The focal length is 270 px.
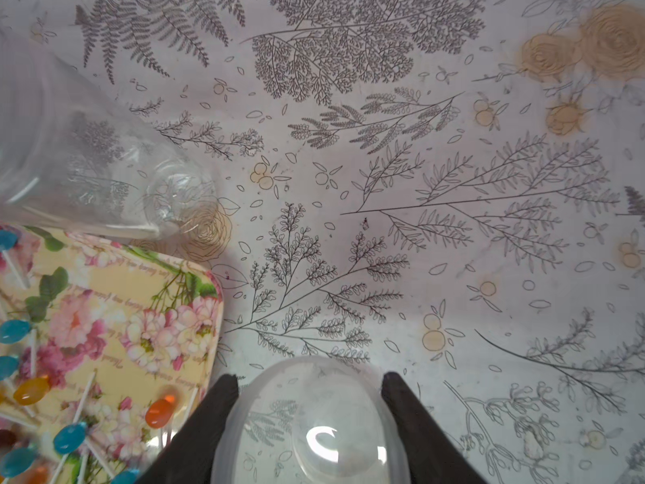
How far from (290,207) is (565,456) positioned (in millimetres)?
202

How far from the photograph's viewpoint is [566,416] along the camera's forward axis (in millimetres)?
159

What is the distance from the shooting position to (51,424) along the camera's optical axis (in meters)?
0.17

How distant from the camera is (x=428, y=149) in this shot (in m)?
0.17

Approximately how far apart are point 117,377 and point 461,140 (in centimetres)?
26.0

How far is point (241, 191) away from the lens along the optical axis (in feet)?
0.58

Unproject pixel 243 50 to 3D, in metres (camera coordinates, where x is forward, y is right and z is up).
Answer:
(0.187, -0.057, 0.126)

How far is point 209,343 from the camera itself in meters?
0.17

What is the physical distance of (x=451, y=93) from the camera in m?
0.18

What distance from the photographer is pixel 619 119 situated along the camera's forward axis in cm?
17.1

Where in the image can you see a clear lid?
(315, 423)

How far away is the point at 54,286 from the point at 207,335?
0.11 metres

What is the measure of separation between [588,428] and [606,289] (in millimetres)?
72

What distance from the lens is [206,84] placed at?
18.6 cm

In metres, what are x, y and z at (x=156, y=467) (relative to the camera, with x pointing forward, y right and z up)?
(0.058, -0.037, -0.046)
